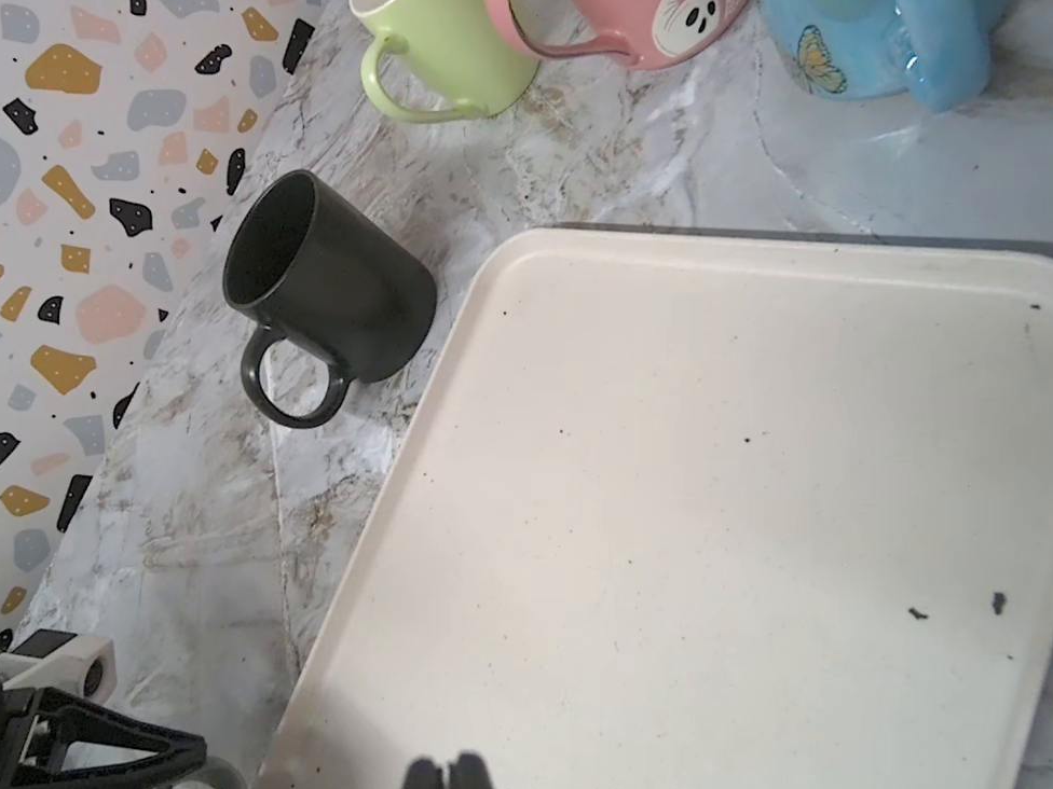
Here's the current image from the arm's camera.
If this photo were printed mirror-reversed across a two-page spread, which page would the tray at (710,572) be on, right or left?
left
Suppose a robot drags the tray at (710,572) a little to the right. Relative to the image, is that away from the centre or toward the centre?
away from the centre
